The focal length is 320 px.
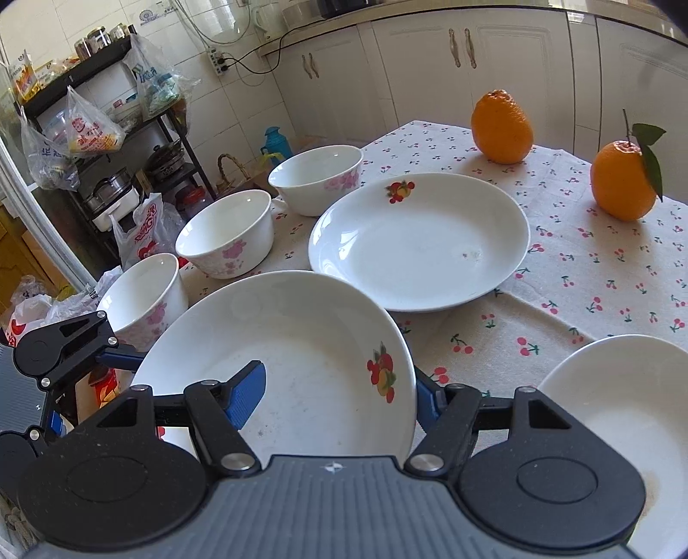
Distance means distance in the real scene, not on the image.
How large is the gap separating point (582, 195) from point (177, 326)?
15.71 inches

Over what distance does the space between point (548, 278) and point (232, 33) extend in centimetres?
191.7

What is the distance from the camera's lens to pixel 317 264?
24.5cm

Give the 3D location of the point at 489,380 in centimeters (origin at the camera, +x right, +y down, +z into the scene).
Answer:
(9.6, 5.2, 17.7)

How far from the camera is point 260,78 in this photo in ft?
4.936

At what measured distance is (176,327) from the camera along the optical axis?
0.589ft

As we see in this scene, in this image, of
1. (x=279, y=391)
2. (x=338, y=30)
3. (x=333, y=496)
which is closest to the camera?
(x=333, y=496)

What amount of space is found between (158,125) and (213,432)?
5.839ft

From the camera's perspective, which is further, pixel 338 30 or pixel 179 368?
pixel 338 30

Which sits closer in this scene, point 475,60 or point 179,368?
point 179,368

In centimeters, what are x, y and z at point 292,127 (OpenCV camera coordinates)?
(-25.7, -103.7, 177.4)

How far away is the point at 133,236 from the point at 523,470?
1.330 meters

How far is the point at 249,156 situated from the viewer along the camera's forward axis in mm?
1704

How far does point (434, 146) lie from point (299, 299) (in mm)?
359

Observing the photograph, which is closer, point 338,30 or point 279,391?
point 279,391

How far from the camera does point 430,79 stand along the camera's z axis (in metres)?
0.927

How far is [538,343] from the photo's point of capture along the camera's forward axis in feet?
0.596

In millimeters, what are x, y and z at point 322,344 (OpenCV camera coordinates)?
(-6, 26, 167)

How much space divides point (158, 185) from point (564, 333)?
5.240 ft

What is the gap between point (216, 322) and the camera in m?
0.187

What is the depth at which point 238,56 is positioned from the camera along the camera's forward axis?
1.350 meters

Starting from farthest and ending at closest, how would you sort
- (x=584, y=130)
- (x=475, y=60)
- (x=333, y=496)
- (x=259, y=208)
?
1. (x=475, y=60)
2. (x=584, y=130)
3. (x=259, y=208)
4. (x=333, y=496)

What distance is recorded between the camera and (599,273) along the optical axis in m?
0.197
